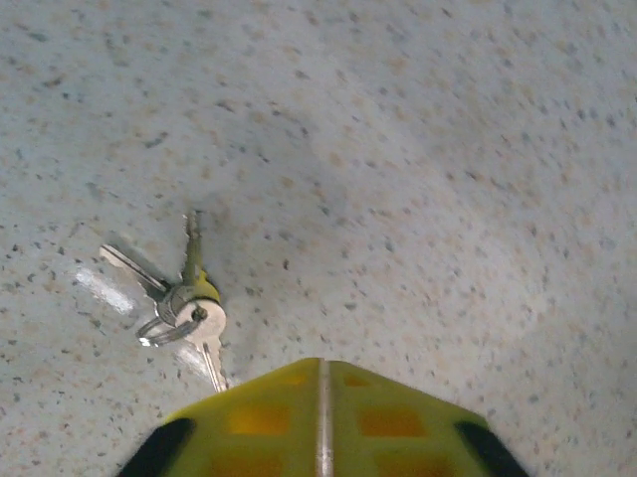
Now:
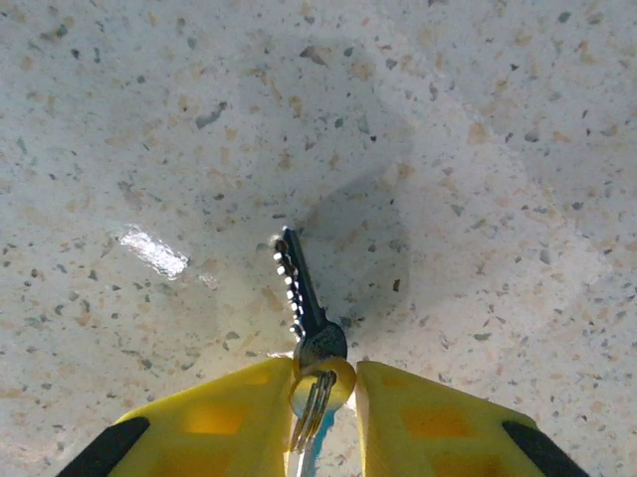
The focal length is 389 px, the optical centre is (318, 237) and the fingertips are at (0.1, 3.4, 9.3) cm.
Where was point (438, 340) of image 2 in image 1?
[318, 308]
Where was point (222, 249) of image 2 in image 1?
[159, 234]
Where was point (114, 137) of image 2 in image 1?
[87, 151]
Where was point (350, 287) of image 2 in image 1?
[253, 265]
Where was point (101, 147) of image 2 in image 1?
[76, 158]
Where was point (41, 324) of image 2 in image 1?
[15, 289]
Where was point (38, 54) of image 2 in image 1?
[38, 94]
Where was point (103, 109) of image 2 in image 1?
[80, 132]
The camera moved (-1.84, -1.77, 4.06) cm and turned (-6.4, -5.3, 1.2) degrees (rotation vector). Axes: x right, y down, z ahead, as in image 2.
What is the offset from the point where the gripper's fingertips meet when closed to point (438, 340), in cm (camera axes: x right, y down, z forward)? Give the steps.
In image 1: (318, 308)
Lens distortion: small
Corrected for the turn = (318, 308) rotated by (6.4, 5.3, -1.2) degrees = (355, 264)
Shift in x = 355 - 438 = -83 px
Pixels from centre = 355 - 318 = 37 px
Depth = (focal length * move right - pixels from centre * move ahead) / shift = (389 * (-1.84) - 37 * 4.06) / (-83) = (-715.76 - 150.22) / (-83) = -865.98 / (-83) = 10.4 cm
Right of the camera = (x - centre x) * depth / focal length = (438 - 318) * 10.4 / 389 = 3.2 cm
Down from the camera = (y - centre y) * depth / focal length = (340 - 237) * 10.4 / 389 = 2.8 cm
Offset = (right, down, depth) - fingertips = (3.2, 2.8, 10.4) - (0.1, 3.4, 9.3) = (3.1, -0.6, 1.1) cm
Between the fingers? maybe
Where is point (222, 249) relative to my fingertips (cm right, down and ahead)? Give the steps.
In image 1: (159, 234)
Lens distortion: small
Corrected for the turn = (159, 234) rotated by (6.4, 5.3, -1.2) degrees = (198, 194)
Shift in y = 194 - 249 = -55 px
Pixels from centre = 194 - 237 = -43 px
Depth = (focal length * move down - pixels from centre * move ahead) / shift = (389 * (-1.77) - (-43) * 4.06) / (-55) = (-688.53 - (-174.58)) / (-55) = -513.95 / (-55) = 9.3 cm
Right of the camera = (x - centre x) * depth / focal length = (222 - 318) * 9.3 / 389 = -2.3 cm
Down from the camera = (y - centre y) * depth / focal length = (249 - 237) * 9.3 / 389 = 0.3 cm
Offset = (right, down, depth) - fingertips = (-2.3, 0.3, 9.3) - (0.1, 3.4, 9.3) = (-2.4, -3.1, 0.0) cm
Between the fingers? no
